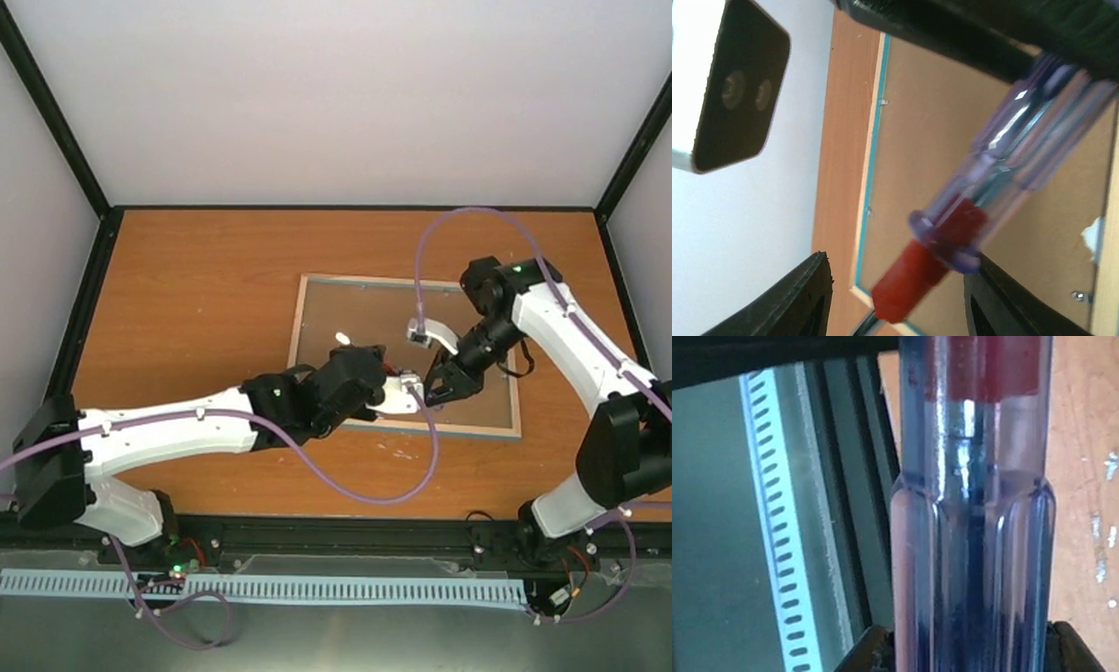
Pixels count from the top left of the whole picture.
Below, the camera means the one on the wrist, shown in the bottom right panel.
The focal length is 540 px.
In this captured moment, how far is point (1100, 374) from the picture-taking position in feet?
0.822

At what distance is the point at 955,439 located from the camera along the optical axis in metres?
0.064

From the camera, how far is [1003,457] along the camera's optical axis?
6.4 centimetres

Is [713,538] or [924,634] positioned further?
[713,538]

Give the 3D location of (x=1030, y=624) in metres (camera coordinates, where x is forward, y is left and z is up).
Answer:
(0.072, -0.018, -0.016)

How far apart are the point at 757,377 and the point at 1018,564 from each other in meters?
0.389

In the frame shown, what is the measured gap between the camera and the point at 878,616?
0.341 meters

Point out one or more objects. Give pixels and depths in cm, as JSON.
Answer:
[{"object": "screwdriver", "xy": [971, 532], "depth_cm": 6.6}]

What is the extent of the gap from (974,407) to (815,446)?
32.5 cm

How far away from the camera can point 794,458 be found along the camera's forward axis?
1.289 ft

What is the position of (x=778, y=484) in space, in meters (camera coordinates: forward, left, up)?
(0.403, 0.084, 0.015)

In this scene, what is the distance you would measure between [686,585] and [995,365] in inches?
18.16

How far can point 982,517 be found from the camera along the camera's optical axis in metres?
0.066

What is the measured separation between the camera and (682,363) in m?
0.090

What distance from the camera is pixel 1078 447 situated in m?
0.258

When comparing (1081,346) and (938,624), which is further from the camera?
(1081,346)

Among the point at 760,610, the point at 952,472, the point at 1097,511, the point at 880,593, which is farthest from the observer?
the point at 760,610

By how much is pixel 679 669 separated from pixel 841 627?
19.3 cm
